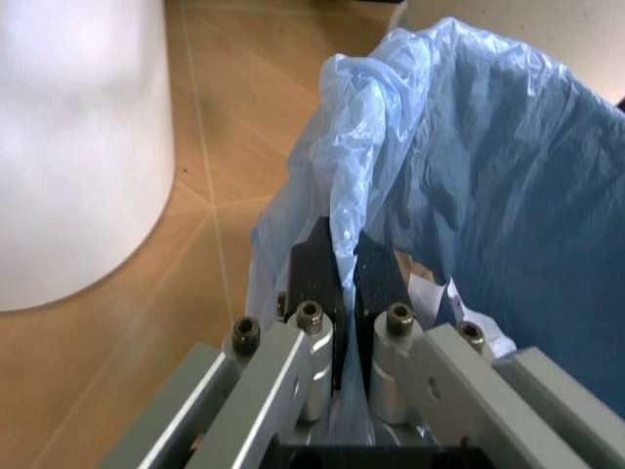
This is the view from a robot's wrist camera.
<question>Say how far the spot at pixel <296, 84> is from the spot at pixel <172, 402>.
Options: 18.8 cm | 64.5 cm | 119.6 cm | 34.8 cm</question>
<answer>64.5 cm</answer>
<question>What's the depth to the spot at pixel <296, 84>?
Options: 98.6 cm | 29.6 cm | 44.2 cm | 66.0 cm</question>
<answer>66.0 cm</answer>
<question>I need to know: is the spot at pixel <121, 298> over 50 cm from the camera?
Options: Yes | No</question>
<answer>No</answer>
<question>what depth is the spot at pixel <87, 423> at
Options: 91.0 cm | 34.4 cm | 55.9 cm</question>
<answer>34.4 cm</answer>
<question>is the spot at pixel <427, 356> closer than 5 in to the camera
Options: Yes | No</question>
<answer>Yes</answer>
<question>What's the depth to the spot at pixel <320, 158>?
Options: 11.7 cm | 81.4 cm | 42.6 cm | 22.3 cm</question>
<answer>11.7 cm</answer>
